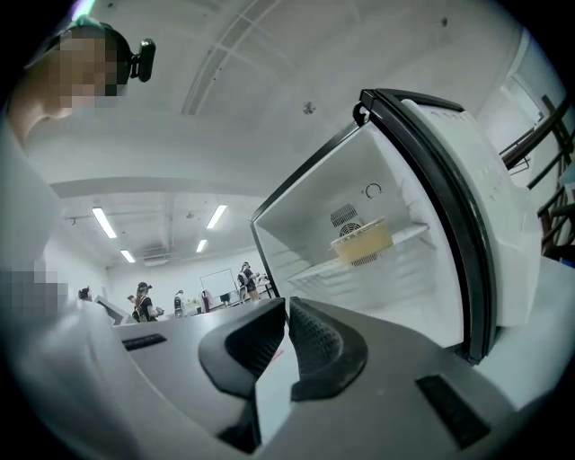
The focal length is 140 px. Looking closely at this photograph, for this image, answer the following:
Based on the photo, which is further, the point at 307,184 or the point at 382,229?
the point at 307,184

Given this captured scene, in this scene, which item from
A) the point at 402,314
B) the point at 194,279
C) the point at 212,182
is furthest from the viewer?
the point at 194,279

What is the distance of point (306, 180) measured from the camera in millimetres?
270

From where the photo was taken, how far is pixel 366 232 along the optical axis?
0.199 m

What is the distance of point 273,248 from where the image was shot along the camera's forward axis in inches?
15.19

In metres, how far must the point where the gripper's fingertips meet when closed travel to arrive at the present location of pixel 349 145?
0.250

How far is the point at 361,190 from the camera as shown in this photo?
36.2 centimetres

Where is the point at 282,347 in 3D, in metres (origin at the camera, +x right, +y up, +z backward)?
(-0.027, -0.444, -0.420)

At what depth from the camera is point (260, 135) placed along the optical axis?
6.573 ft

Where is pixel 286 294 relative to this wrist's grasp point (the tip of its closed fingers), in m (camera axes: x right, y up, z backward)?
(-0.002, -0.118, -0.236)

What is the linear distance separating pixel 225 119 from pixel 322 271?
2.377 meters

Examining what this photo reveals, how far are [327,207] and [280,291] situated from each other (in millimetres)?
296

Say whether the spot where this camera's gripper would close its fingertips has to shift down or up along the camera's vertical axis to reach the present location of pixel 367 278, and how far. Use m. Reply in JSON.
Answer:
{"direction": "down", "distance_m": 0.097}

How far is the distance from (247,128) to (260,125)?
21.3 cm

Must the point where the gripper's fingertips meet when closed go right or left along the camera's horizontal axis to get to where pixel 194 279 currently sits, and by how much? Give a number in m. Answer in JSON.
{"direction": "left", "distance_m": 3.176}

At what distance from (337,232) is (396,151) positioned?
0.300 meters

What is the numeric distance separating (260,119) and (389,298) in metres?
2.577

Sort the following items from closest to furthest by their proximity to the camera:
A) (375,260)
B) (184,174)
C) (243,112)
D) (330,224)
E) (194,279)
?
(375,260) → (330,224) → (184,174) → (243,112) → (194,279)

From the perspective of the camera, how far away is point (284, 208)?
1.163 feet

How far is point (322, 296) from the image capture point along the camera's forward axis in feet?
1.416

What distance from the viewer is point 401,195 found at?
0.244 metres

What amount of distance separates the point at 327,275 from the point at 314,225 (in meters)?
0.185

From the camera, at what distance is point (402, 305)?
0.284m

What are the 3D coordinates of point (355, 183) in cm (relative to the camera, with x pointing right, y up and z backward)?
(19.0, 13.5, -35.8)

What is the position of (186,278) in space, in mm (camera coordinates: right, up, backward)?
(-3473, -1635, -3776)

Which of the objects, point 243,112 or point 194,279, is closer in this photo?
point 243,112

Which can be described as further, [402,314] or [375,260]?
[375,260]
